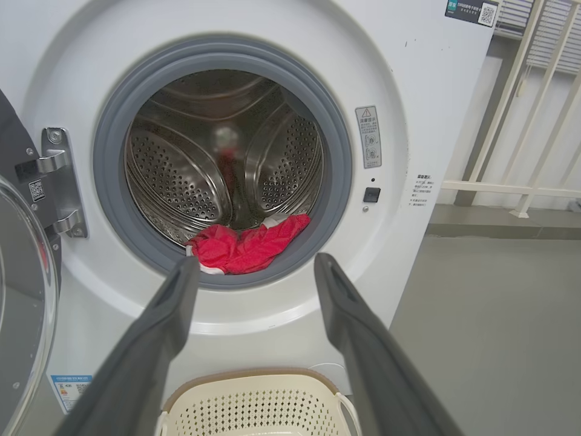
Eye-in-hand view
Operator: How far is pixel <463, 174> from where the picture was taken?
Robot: About 1.691 m.
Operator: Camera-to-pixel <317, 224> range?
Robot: It's about 0.455 m away.
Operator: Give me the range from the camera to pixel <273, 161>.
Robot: It's about 0.760 m away.
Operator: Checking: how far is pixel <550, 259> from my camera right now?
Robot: That's 1.436 m.
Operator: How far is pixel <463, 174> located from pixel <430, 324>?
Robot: My estimate is 1.087 m.
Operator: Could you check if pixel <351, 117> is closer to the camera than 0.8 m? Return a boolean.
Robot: True
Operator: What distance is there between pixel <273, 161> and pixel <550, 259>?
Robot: About 1.477 m.
